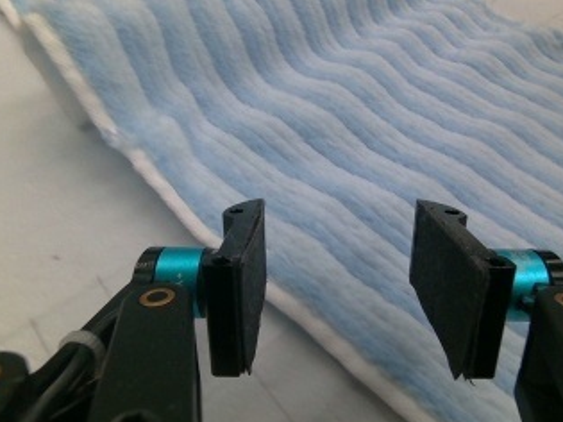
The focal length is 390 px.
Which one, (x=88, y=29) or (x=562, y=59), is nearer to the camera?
(x=88, y=29)

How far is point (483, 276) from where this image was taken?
6.7cm

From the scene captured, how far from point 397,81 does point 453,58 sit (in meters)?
0.05

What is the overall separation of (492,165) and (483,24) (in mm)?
138

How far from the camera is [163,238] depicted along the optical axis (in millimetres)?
132

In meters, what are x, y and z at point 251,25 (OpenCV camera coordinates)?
(-0.014, -0.088, 0.186)

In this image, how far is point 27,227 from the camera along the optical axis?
131 mm

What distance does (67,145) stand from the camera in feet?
0.51

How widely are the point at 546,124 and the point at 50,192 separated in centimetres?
22.3

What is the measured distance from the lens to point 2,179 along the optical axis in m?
0.14

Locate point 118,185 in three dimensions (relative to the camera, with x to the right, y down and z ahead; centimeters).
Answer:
(-5.9, -0.9, 14.5)

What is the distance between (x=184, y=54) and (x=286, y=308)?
11.7cm

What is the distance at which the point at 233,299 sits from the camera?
73mm

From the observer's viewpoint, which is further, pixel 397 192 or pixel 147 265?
pixel 397 192

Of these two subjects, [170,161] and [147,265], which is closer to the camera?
[147,265]

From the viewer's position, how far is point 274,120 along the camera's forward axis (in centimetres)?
17.3

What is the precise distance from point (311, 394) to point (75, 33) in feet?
0.48

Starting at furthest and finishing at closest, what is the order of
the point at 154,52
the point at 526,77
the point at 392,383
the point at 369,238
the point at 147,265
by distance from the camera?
the point at 526,77, the point at 154,52, the point at 369,238, the point at 392,383, the point at 147,265

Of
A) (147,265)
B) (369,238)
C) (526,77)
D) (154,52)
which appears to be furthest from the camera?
(526,77)

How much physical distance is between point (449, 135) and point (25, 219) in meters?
0.17

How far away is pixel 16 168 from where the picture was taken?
0.477 ft

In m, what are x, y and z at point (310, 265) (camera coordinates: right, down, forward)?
(0.010, 0.018, 0.130)

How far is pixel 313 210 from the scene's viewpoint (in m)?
0.14
